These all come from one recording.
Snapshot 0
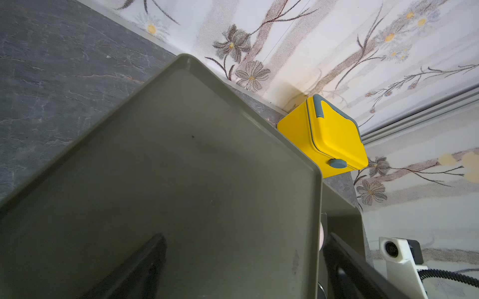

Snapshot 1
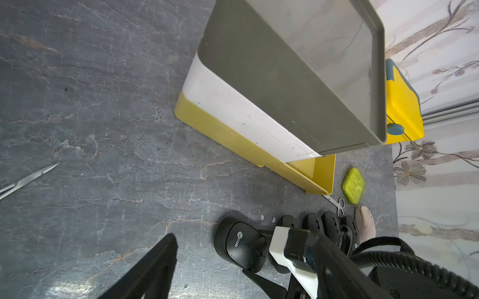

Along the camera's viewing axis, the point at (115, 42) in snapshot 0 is 345 mm out.
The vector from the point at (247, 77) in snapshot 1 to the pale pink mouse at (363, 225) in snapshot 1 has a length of 530 mm.
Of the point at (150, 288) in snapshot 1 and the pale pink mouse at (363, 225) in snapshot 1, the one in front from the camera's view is the point at (150, 288) in snapshot 1.
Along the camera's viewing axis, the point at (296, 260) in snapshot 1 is 161 mm out.
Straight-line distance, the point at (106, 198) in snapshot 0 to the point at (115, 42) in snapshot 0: 389 mm.
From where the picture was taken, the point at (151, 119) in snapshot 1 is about 257 mm away.
